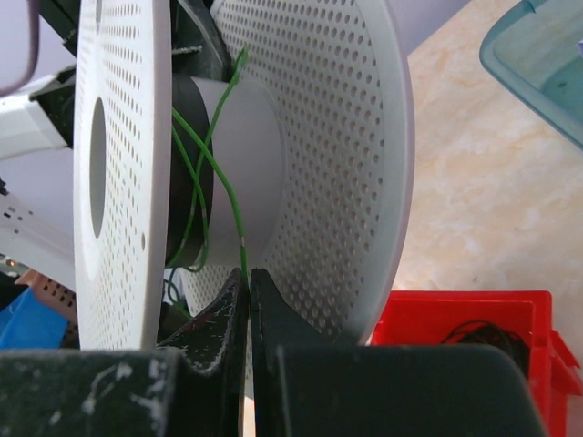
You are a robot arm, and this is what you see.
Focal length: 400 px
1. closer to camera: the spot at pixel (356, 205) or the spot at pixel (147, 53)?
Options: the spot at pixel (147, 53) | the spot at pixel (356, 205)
the spot at pixel (147, 53)
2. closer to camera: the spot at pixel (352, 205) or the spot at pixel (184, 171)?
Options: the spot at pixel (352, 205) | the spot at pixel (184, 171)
the spot at pixel (352, 205)
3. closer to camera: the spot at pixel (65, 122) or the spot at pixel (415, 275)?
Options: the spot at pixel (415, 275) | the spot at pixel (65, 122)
the spot at pixel (65, 122)
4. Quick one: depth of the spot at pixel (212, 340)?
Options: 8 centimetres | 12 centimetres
8 centimetres
